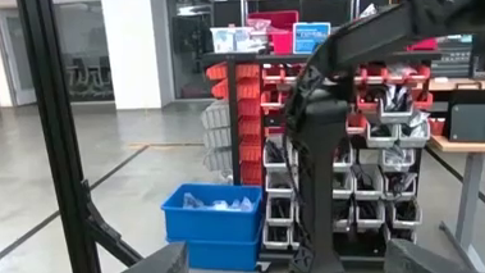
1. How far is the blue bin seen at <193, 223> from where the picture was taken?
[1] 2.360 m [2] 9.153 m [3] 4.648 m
1
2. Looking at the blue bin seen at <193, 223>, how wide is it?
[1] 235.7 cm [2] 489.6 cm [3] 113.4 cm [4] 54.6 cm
4
